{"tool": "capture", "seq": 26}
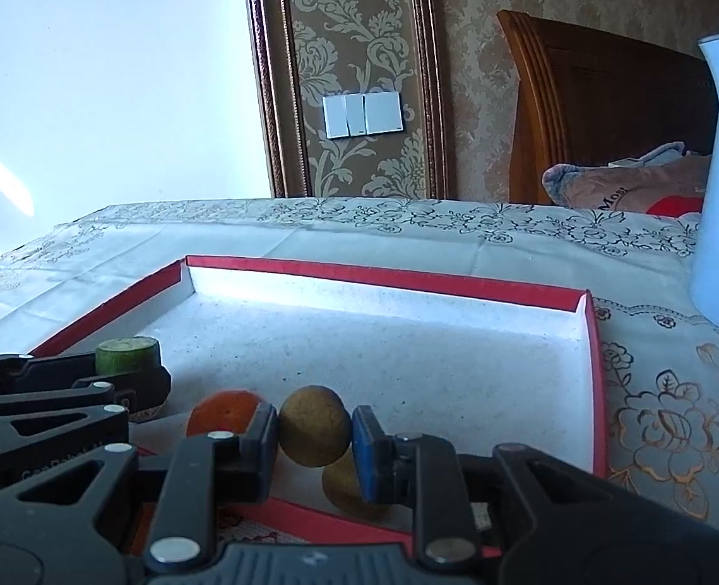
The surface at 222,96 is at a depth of 873 mm.
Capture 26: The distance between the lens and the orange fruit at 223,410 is 194 mm.
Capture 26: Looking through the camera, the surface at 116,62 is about 781 mm away.
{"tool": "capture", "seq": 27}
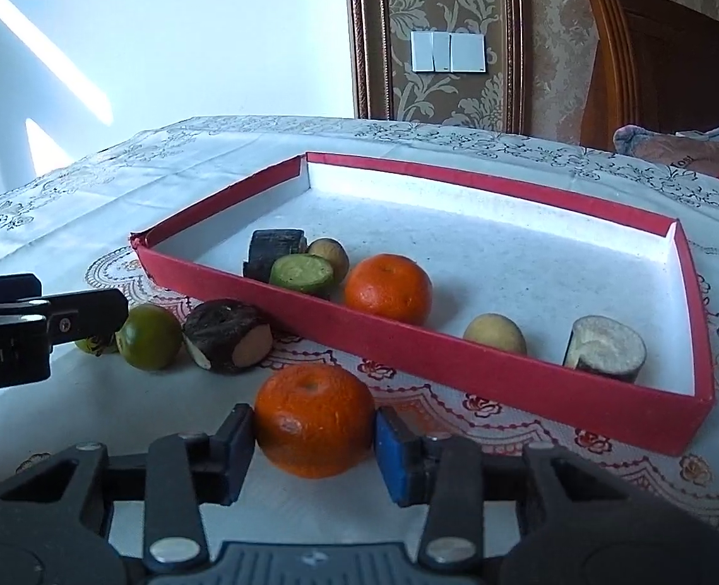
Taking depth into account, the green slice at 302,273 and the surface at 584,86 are 1192 mm apart.
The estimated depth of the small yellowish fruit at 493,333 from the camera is 196 mm.
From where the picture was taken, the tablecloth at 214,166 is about 518 mm away.
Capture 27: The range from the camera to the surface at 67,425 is 181 mm.
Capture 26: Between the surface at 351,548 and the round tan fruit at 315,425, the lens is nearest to the surface at 351,548.
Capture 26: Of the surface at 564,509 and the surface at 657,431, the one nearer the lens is the surface at 564,509.
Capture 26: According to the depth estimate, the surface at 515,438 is 213 mm from the camera.
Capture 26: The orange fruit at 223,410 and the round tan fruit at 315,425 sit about 80 mm from each other.
